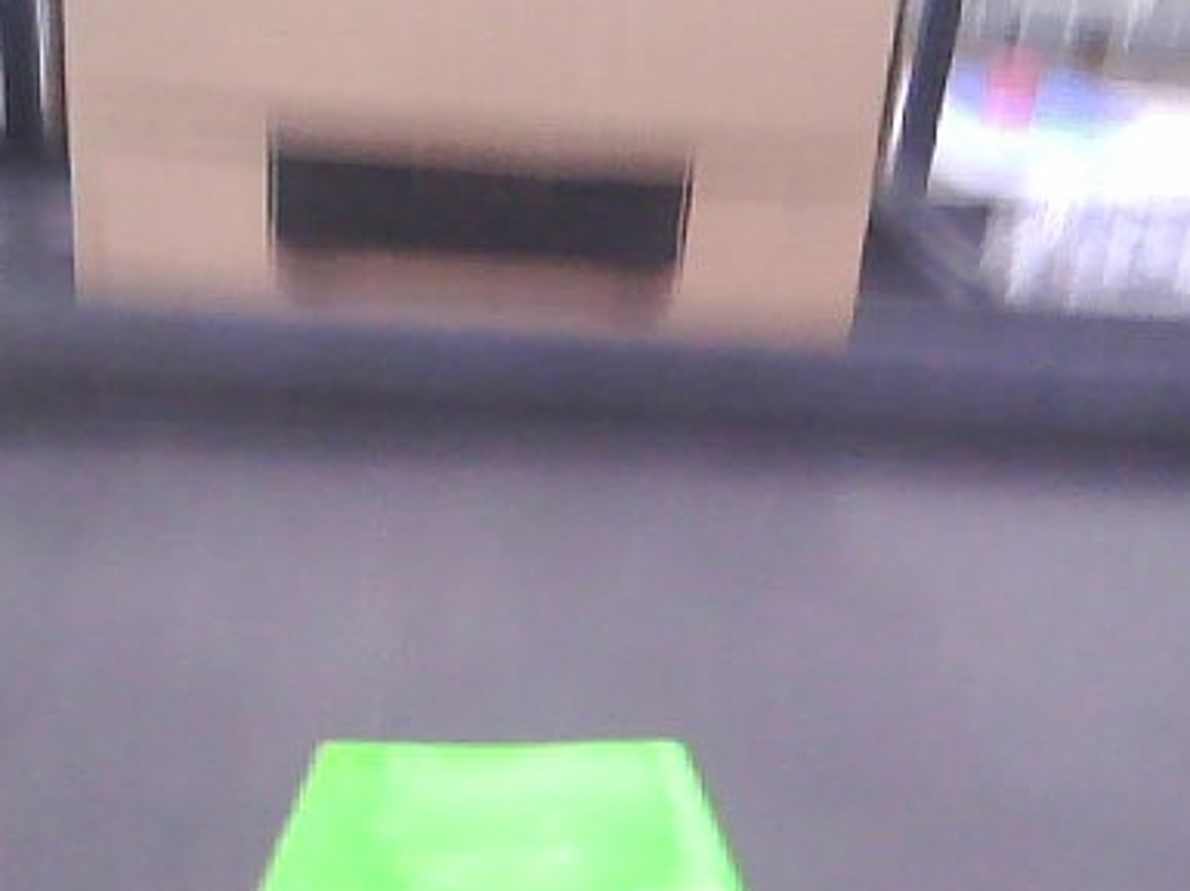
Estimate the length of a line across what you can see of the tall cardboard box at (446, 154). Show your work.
Actual size ≈ 44.0 cm
Endpoints: (72, 154), (876, 154)
Apparent size = 876 - 72 = 804 px
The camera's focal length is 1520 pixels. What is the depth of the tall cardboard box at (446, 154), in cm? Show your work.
Distance from the camera = focal length · actual size / apparent size = 1520 · 44.0 / 804 = 83.2 cm
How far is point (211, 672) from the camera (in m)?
0.648
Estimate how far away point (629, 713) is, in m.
0.640
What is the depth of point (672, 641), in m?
0.698
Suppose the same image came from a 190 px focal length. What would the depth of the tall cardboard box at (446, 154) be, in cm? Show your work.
Distance from the camera = focal length · actual size / apparent size = 190 · 44.0 / 804 = 10.4 cm
